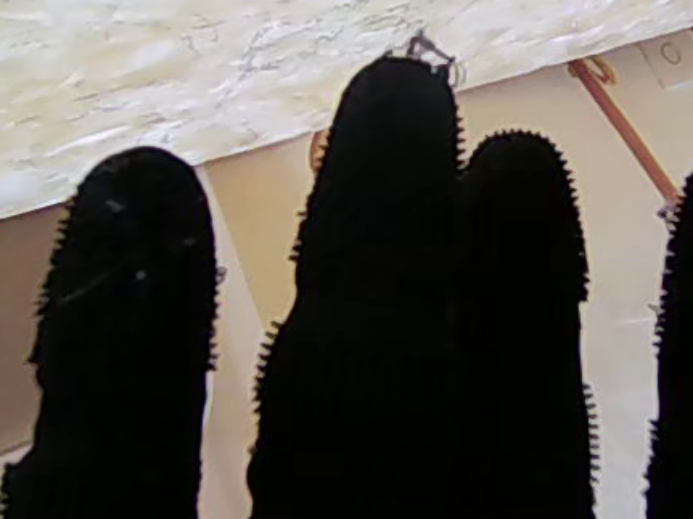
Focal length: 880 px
### the spot at pixel (x=18, y=65) further than 14 cm from cam
Yep.

### How far is the spot at pixel (x=44, y=20) from where the picture was taken?
Roughly 23.9 cm.

### Distance from camera: which is greater, the spot at pixel (x=100, y=307) or the spot at pixel (x=230, y=161)?
The spot at pixel (x=230, y=161).

